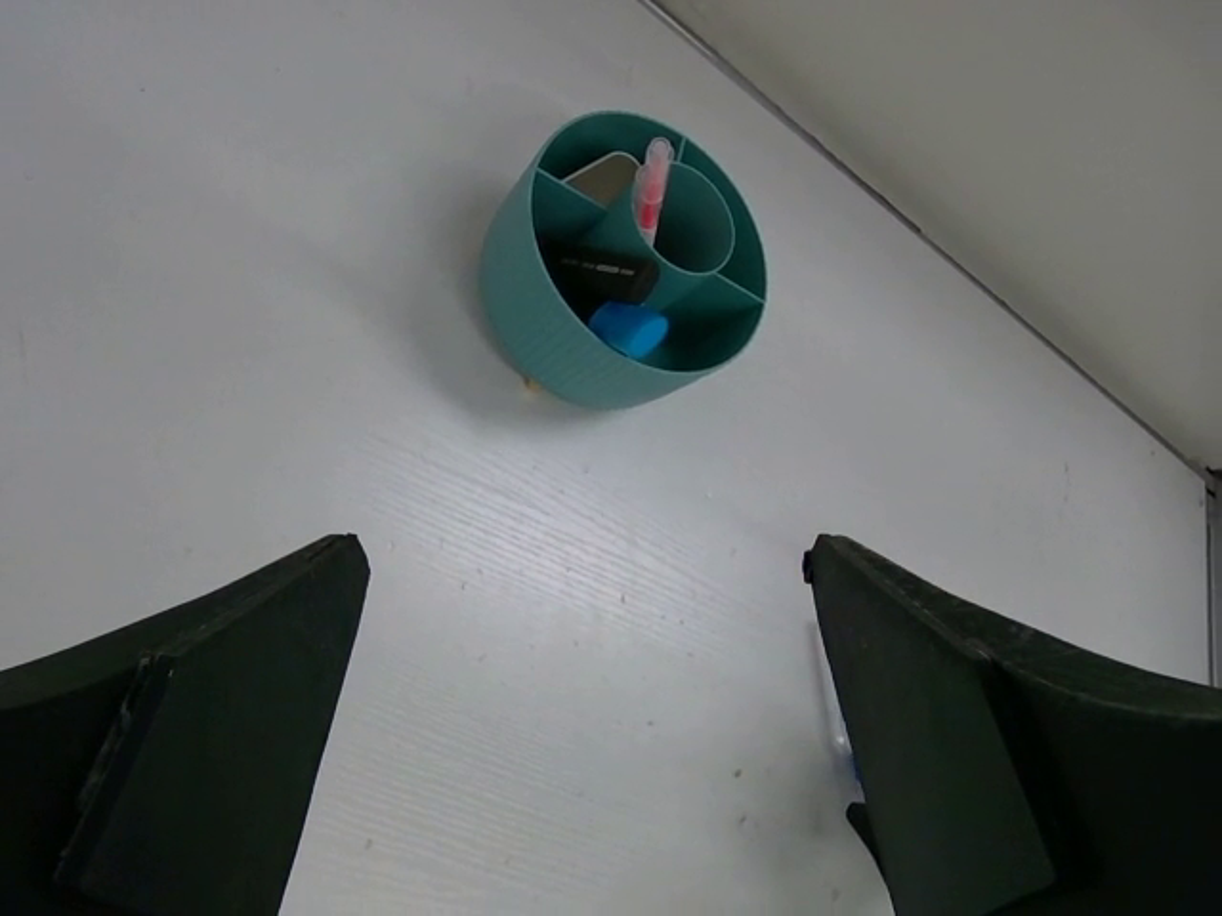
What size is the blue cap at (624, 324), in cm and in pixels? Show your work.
Actual size ≈ 3.5 cm
Edges: (596, 311), (659, 342)
Size in pixels = √((659 − 596)² + (342 − 311)²) = 70 px
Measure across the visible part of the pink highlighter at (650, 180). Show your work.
Actual size ≈ 4.3 cm
Edges: (640, 231), (660, 137)
Size in pixels = √((660 − 640)² + (231 − 137)²) = 96 px
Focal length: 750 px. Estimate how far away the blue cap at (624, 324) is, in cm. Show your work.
Depth = focal length × actual size / size in pixels = 750 × 3.5 / 70 = 37.5 cm
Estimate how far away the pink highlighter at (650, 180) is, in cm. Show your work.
Depth = focal length × actual size / size in pixels = 750 × 4.3 / 96 = 33.6 cm
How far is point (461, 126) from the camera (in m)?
0.455
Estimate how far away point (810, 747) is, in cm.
49.0
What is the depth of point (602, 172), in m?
0.419
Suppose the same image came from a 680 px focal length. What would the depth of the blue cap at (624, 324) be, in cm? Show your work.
Depth = focal length × actual size / size in pixels = 680 × 3.5 / 70 = 34.0 cm
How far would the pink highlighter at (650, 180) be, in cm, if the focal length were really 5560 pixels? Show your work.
Depth = focal length × actual size / size in pixels = 5560 × 4.3 / 96 = 249.0 cm
